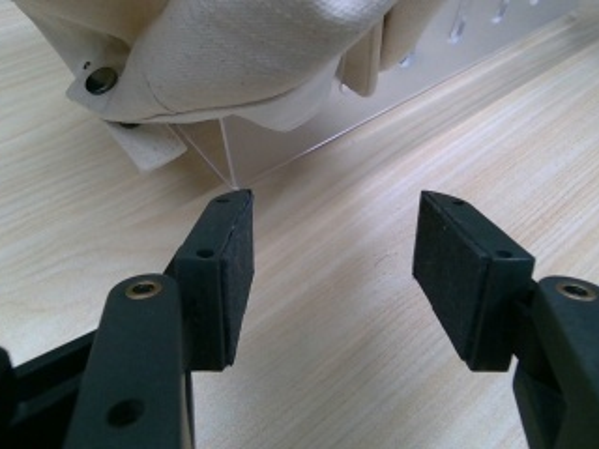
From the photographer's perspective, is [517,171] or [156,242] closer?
[156,242]

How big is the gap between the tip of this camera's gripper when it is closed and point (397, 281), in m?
0.064

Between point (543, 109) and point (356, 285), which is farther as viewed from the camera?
point (543, 109)

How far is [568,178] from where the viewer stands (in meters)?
0.198

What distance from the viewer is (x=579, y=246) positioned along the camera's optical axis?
17.4 cm

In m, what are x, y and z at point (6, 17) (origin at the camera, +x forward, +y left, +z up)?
(0.296, 0.211, 0.149)

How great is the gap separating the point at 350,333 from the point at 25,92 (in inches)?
9.27

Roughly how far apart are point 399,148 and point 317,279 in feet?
0.294

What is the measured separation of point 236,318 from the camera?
0.294 ft

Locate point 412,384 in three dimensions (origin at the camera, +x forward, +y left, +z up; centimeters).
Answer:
(14.0, -3.9, -5.6)

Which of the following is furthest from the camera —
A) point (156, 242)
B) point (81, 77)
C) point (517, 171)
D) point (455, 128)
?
point (455, 128)

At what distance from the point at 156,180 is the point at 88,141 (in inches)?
2.00

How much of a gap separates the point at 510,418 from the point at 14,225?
0.702ft

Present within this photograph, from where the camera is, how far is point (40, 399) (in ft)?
0.212

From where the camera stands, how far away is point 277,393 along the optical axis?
139 millimetres

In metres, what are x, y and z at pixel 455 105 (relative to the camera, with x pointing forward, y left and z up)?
(0.233, -0.091, 0.069)

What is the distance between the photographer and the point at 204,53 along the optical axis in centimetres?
8.4

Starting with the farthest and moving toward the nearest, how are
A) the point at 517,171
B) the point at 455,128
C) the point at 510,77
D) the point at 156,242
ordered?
the point at 510,77
the point at 455,128
the point at 517,171
the point at 156,242

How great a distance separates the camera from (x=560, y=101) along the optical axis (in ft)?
0.773

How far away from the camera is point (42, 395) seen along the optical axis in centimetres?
6.5

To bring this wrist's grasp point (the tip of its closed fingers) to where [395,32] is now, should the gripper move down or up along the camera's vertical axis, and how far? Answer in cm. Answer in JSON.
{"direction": "up", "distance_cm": 6.0}

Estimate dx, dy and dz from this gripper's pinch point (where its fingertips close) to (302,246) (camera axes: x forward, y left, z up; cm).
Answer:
(6.4, 1.1, -0.7)

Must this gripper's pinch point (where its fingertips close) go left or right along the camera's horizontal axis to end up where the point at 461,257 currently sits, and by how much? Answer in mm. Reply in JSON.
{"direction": "right", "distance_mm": 22}

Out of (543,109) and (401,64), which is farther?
(543,109)

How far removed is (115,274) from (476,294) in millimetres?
141

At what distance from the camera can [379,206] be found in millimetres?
188

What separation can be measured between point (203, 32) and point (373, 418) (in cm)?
12.3
